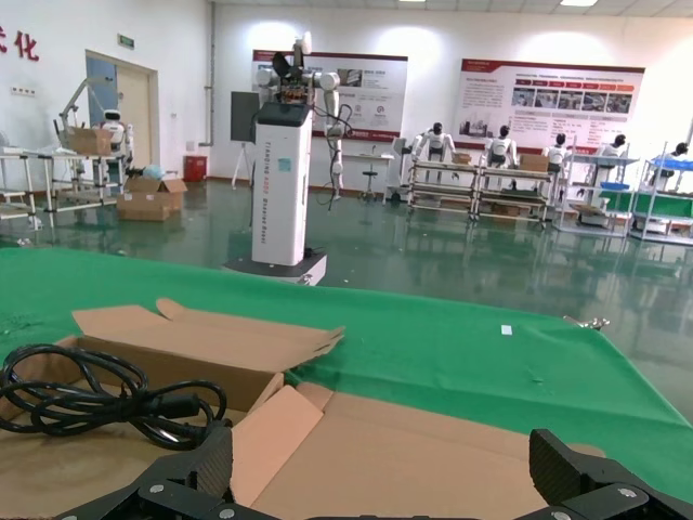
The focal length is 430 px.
**From the camera, how far is the spot at pixel (407, 312) in metres? Format: JSON**
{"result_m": 0.74}

**What's the straight distance from the spot at pixel (572, 173) over to the spot at pixel (407, 312) in metres? Format: JSON**
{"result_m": 5.85}

**Check whether the distance from the camera to the spot at pixel (101, 68) is below 7.3 metres. Format: JSON**
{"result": true}

**How far is the spot at pixel (181, 173) from where the picture was taken in metres? Format: JSON**
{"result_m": 6.79}

**Work out how far the spot at pixel (403, 56) is from the camera's viewpoint. (in metres) Format: JSON**
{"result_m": 6.16}

**How much distance lies between the spot at pixel (181, 173) and the spot at pixel (101, 68), point to point in metres? Format: JSON**
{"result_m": 1.84}

**How much greater is the camera distance to the spot at pixel (253, 349) than to the spot at pixel (134, 459) in metres? Format: JSON**
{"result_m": 0.17}

